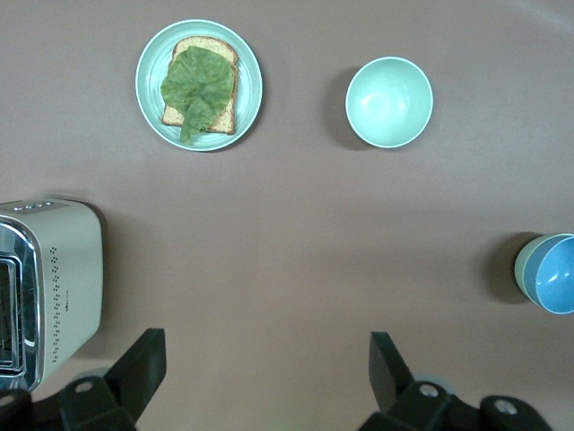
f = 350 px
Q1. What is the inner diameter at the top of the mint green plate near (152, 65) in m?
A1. 0.191

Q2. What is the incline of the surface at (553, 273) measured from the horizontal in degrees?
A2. 14

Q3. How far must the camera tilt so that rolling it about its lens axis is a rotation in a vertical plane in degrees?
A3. 81

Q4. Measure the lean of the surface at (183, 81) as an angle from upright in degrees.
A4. 89

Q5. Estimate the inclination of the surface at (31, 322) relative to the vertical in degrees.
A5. 87

